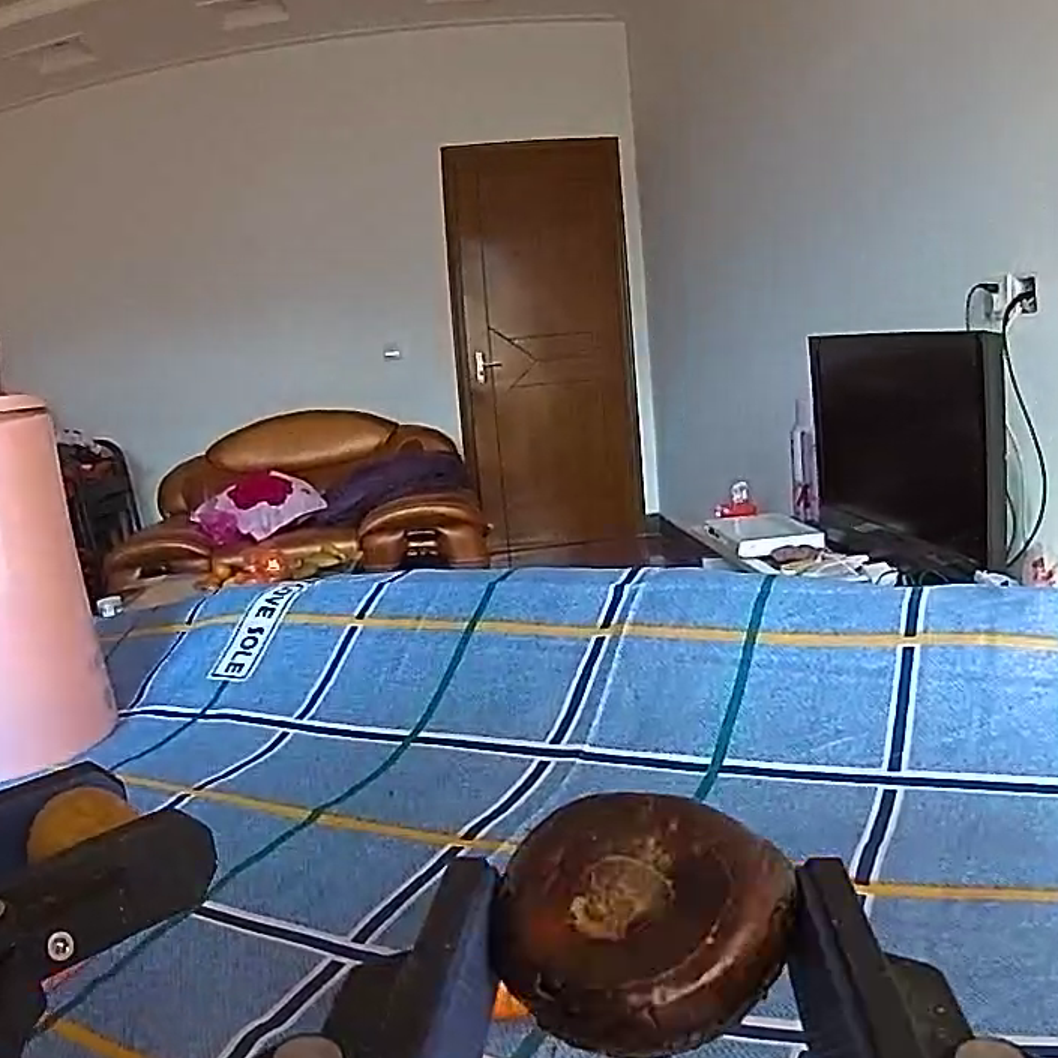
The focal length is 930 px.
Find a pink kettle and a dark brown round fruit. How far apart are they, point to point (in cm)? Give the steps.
Pink kettle: at (6, 677), depth ≈ 43.3 cm
Dark brown round fruit: at (640, 914), depth ≈ 10.4 cm
Difference across the image ≈ 35.7 cm
Depth difference = 43.3 - 10.4 = 32.9 cm
Distance = √(difference across the image² + depth difference²) = √(35.7² + 32.9²) = 48.5 cm
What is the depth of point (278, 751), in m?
0.454
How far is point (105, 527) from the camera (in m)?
3.620
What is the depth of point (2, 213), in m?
3.395
